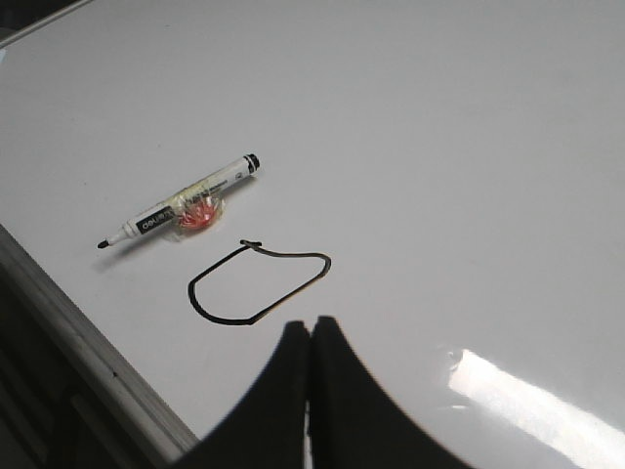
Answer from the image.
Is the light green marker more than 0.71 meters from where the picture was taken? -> I can't see the light green marker here.
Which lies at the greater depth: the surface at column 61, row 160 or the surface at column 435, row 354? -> The surface at column 61, row 160 is farther.
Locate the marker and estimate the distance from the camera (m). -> column 181, row 201, 0.37 meters
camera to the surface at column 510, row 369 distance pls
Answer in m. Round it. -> That's 0.28 meters.
